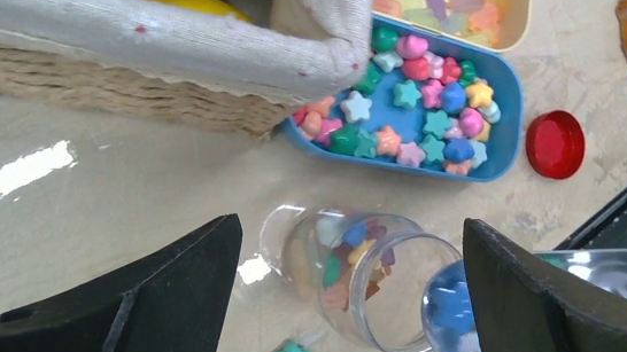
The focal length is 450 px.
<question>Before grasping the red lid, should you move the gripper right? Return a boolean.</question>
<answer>True</answer>
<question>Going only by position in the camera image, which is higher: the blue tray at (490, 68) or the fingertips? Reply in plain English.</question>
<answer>The blue tray at (490, 68) is higher in the camera image.</answer>
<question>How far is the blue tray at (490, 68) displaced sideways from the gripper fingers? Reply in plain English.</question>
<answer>It comes to 4.1 in right.</answer>
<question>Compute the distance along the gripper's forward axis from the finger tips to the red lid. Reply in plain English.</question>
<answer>8.4 in forward.</answer>
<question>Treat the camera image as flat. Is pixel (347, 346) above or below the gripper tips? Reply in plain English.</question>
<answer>Pixel (347, 346) appears below the gripper tips in the camera image.</answer>
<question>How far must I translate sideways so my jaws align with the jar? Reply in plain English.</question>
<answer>Just about 0.1 in right.</answer>
